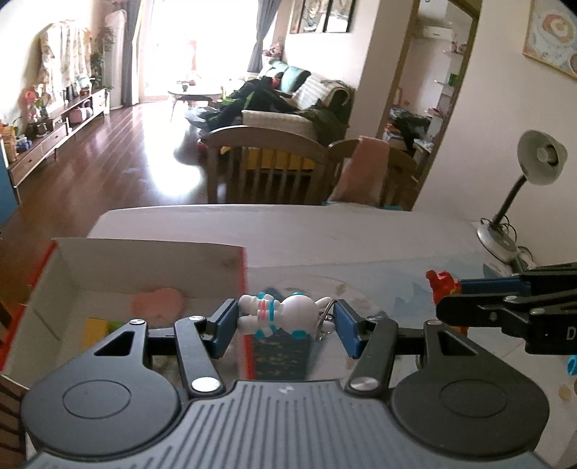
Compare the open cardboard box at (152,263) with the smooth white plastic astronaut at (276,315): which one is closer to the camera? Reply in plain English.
The smooth white plastic astronaut is the nearer one.
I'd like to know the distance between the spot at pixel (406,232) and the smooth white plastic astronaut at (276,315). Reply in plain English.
Looks like 0.564 m.
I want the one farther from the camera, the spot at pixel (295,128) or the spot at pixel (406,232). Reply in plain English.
I think the spot at pixel (295,128).
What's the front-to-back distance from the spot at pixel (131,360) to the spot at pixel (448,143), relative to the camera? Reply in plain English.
The spot at pixel (448,143) sits 1.011 m further back.
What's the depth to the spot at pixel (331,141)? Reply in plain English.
1.838 m.
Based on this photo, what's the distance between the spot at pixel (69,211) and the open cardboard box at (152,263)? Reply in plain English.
Roughly 1.896 m in a straight line.
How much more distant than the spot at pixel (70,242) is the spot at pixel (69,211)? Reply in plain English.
1.252 m.
